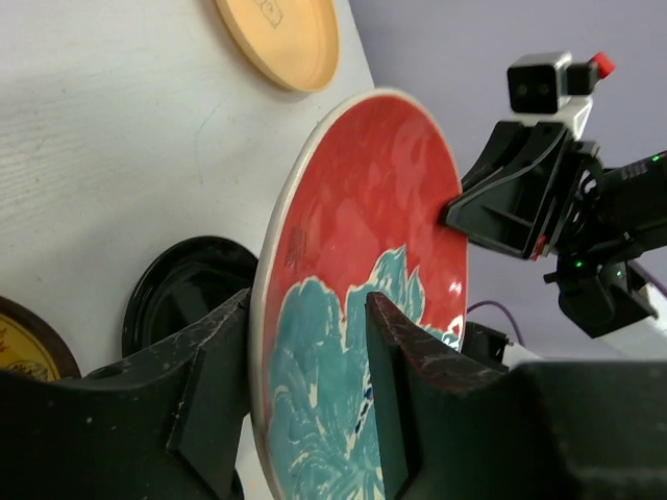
I want the one farther from the camera, the plate at (x=365, y=229) or point (x=567, y=306).
point (x=567, y=306)
whether point (x=159, y=192) is farther from the viewer than point (x=342, y=35)
no
What's the depth of point (x=603, y=442) in this frame? Give it in cm.
3.0
Depth reading at point (x=139, y=232)? Give it in cm.
29.0
Can you tell me whether point (x=153, y=114) or point (x=307, y=31) is closer to the camera?
point (x=153, y=114)
Next, the distance between point (x=159, y=192) and the plate at (x=365, y=229). Give it in cm.
18.2
